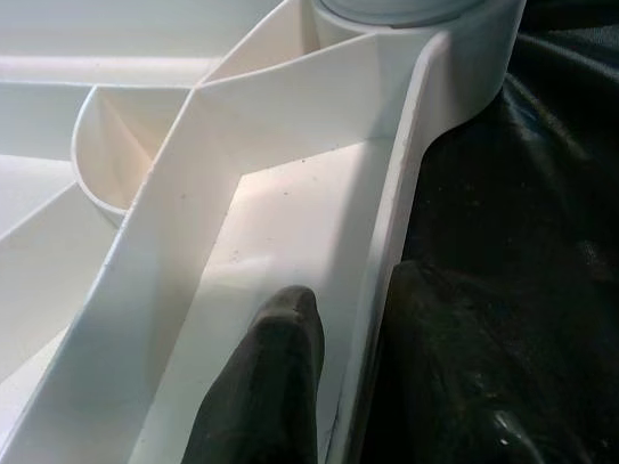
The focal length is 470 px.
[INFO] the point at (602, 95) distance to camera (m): 0.132
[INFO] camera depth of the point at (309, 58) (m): 0.125
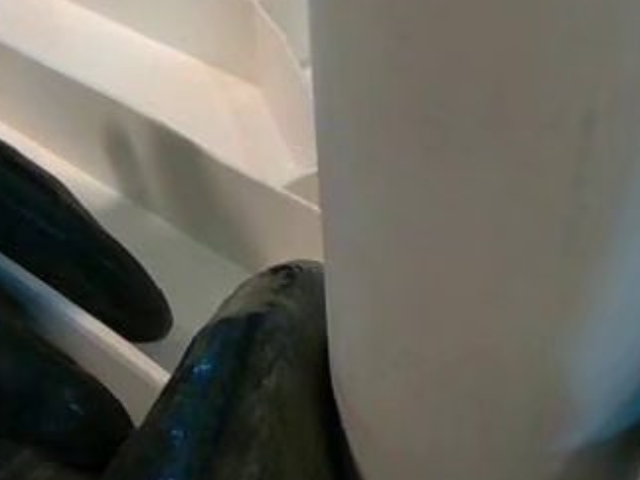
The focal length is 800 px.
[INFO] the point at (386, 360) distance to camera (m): 0.067
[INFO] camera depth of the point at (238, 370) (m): 0.070
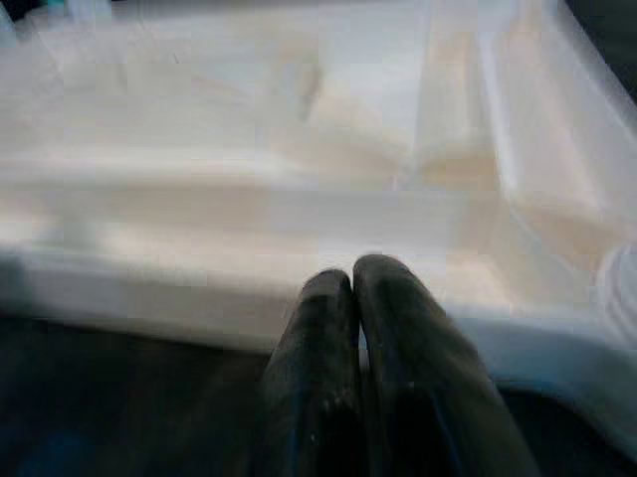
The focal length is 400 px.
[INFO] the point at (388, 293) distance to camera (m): 0.075
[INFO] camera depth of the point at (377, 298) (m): 0.075
